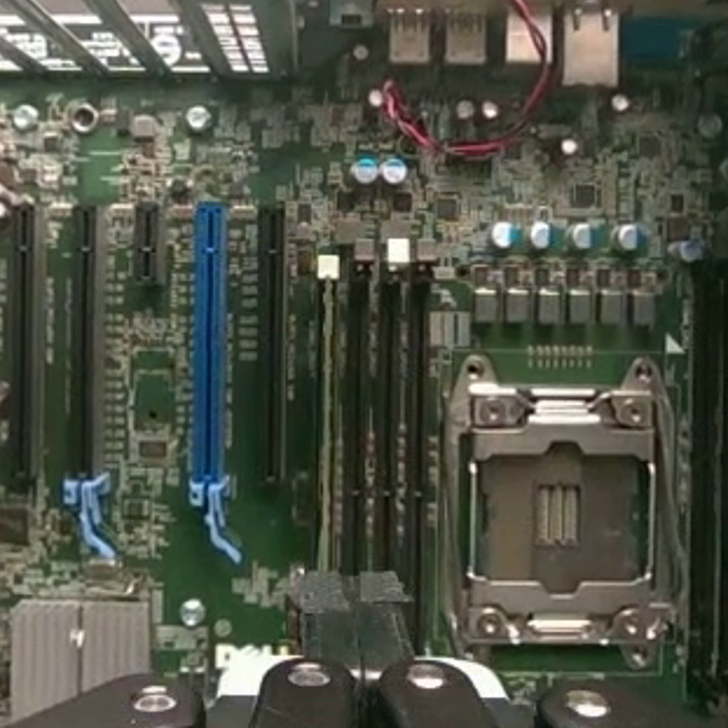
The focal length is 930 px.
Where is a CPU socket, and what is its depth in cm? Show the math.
Position in the image: (560, 497)
Edges: (561, 643), (564, 386)
Apparent size = sqrt((564 - 561)^2 + (643 - 386)^2) = 257 px
True size ≈ 8.5 cm
Distance = focal length * true size / apparent size = 930 * 8.5 / 257 = 30.8 cm
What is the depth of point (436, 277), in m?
0.309
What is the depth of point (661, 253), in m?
0.308
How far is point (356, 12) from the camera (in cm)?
28.4
